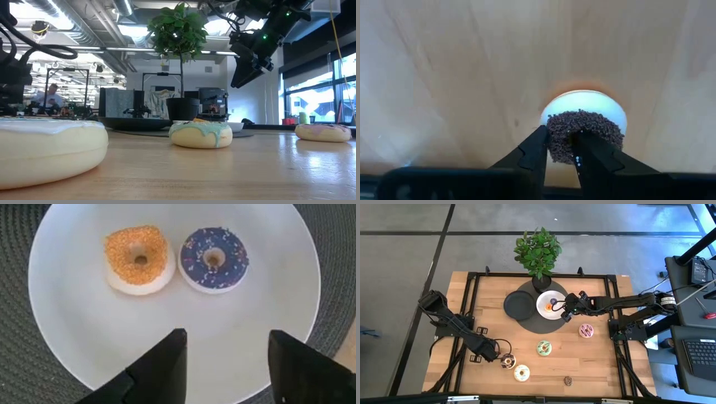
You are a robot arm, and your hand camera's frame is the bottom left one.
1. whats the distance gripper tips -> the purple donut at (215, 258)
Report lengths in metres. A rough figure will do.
Roughly 0.13 metres.
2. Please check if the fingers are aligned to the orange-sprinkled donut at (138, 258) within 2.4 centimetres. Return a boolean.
False
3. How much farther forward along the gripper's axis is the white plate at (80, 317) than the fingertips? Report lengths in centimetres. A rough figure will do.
Roughly 10 centimetres.
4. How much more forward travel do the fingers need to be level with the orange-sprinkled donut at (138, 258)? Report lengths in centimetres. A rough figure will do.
Roughly 12 centimetres.
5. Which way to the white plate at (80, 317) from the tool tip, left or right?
Left.
